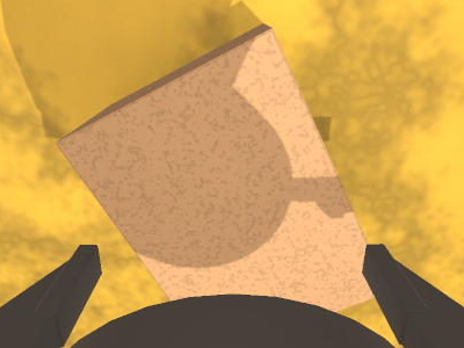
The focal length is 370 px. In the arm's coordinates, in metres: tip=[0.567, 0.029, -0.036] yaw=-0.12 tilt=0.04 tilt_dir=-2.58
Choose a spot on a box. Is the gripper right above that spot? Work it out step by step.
Box: at (226, 181)
Spot straight below the gripper: (235, 209)
Gap right in the picture ~ -0.002 m
Gap up in the picture ~ 0.011 m
Picture right, in the arm's axes = (cos(yaw), sin(yaw)) = (cos(-0.12), sin(-0.12)) = (0.993, -0.120)
Picture up, in the arm's axes = (-sin(yaw), cos(yaw)) = (0.120, 0.993)
Move = gap right * picture right + gap up * picture up = -0.002 * (0.993, -0.120) + 0.011 * (0.120, 0.993) = (-0.001, 0.011) m
Goal = tip + move = (0.567, 0.029) + (-0.001, 0.011) = (0.566, 0.040) m
Length of the move = sqrt((-0.001)**2 + 0.011**2) = 0.011 m
Lined up (within 0.02 m)? 0.011 < 0.02, so yes
